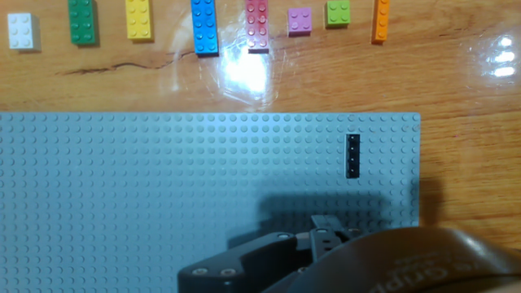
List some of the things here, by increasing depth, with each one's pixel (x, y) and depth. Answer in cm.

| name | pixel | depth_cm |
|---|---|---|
| white lego brick | [24, 28] | 25.4 |
| dark green lego brick | [82, 13] | 25.7 |
| yellow lego brick | [138, 15] | 25.9 |
| blue lego brick | [203, 15] | 26.0 |
| pink lego brick | [263, 32] | 26.1 |
| pink lego brick | [299, 20] | 26.3 |
| orange lego brick | [381, 15] | 26.5 |
| blue lego brick | [89, 202] | 27.3 |

